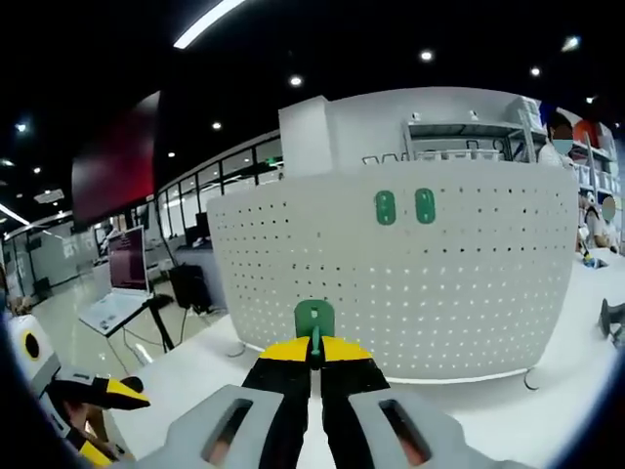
### From where the camera sits, does the green hook assembly near x=314, y=319 lie nearer than the surface at x=168, y=207? (Y/N)
Y.

### The surface at x=168, y=207 and the green hook assembly near x=314, y=319: distance? A rough figure will do. Use a full sentence.
The segment joining the surface at x=168, y=207 and the green hook assembly near x=314, y=319 has a length of 694cm.

### Of the two, the surface at x=257, y=270 and the surface at x=388, y=287, which one is farther back? Use a full sentence.
In terms of distance to the camera, between the surface at x=257, y=270 and the surface at x=388, y=287 the larger belongs to the surface at x=257, y=270.

### For this image, determine the depth of the surface at x=475, y=285. A rough figure will do. Use a full sentence.
From the look of it, the surface at x=475, y=285 is 22cm from the camera.

